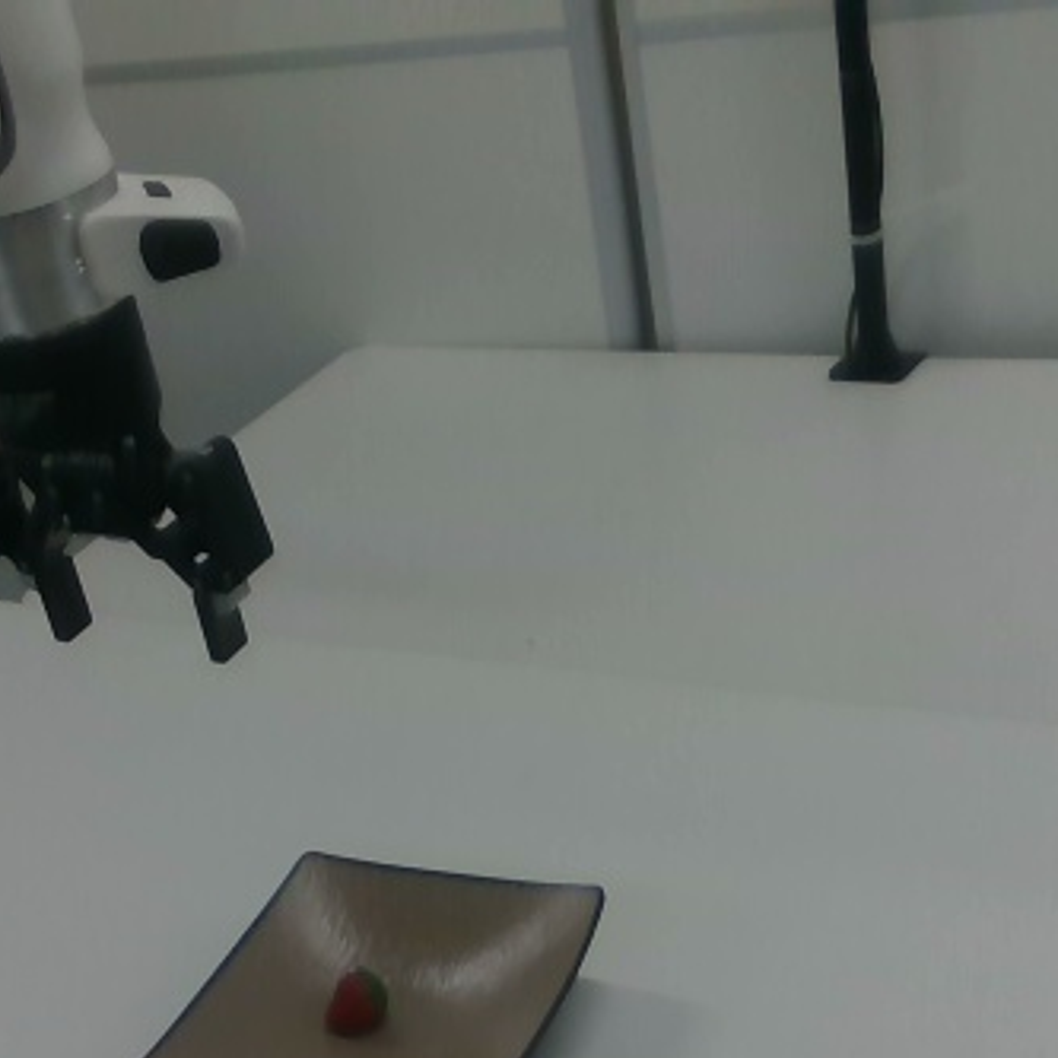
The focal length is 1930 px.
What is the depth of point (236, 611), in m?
0.863
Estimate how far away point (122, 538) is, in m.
0.855
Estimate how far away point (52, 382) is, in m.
0.792
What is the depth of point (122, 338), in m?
0.801
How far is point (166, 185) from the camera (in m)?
0.805
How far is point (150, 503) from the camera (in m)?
0.836
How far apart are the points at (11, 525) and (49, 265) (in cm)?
17.6
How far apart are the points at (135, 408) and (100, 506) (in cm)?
4.9
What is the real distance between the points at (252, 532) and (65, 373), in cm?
10.5
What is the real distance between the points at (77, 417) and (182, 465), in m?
0.047
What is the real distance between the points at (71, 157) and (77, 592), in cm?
22.8
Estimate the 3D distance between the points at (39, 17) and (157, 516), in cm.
21.3
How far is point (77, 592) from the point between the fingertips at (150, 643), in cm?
4.8
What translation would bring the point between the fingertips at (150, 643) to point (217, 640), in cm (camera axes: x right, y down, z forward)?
3.6, 0.1, -3.7
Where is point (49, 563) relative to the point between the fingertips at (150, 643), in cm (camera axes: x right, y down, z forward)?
-4.7, -3.7, -0.2
